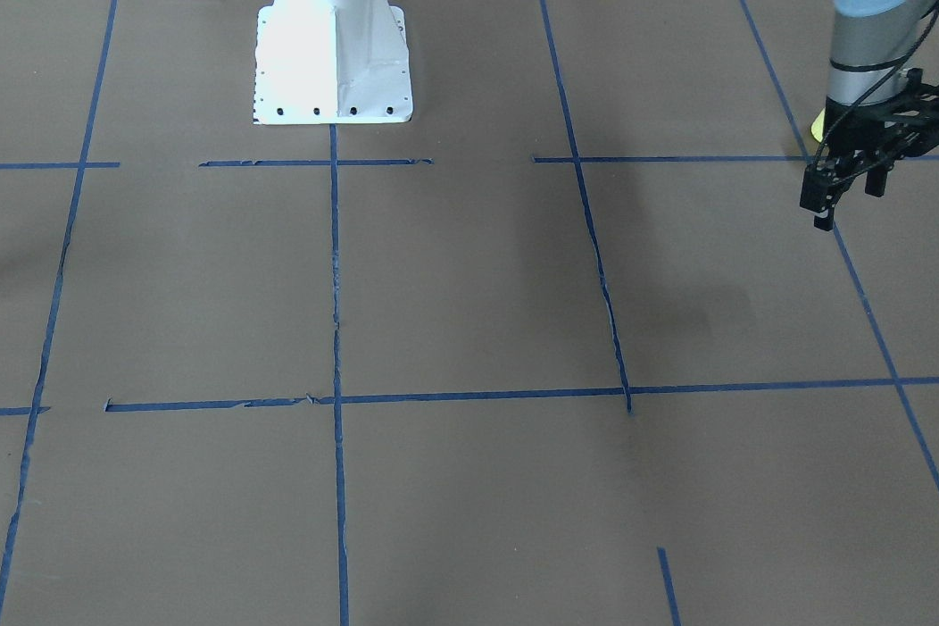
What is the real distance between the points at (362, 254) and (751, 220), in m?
0.628
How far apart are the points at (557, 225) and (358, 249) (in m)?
0.316
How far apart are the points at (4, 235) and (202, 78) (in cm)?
41.1
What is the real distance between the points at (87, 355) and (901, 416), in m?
1.131
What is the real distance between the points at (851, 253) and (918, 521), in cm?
40.7
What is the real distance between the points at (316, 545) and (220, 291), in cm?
37.9
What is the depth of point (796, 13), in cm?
119.4
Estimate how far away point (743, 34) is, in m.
1.166
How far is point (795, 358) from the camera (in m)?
0.890
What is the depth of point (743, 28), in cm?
117.9
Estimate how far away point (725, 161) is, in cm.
103.4
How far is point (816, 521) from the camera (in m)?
0.793
